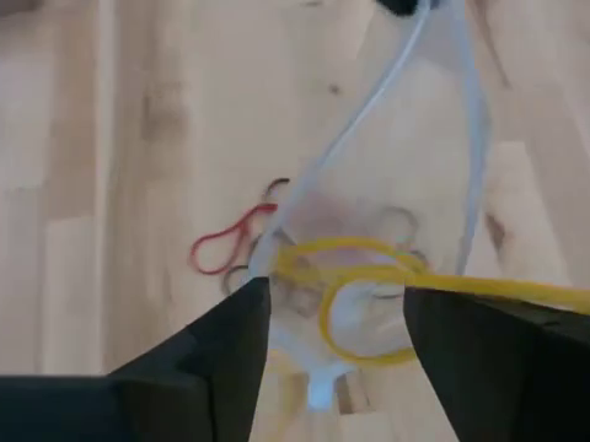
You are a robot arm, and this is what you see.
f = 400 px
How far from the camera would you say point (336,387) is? About 277 mm
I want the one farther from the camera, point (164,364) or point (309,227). Point (309,227)
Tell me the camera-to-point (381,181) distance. About 320 mm
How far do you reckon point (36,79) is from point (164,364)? About 420 mm
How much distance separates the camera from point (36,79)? About 379 mm
